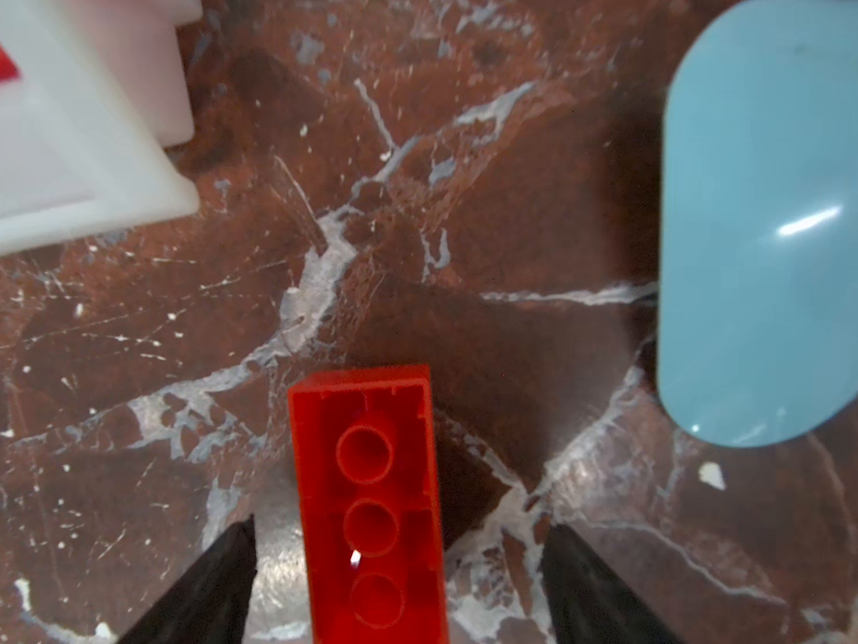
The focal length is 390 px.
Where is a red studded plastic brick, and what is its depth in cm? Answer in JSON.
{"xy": [360, 414], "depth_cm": 9.1}
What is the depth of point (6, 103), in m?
0.07
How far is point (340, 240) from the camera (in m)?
0.11
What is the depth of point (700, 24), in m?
0.09
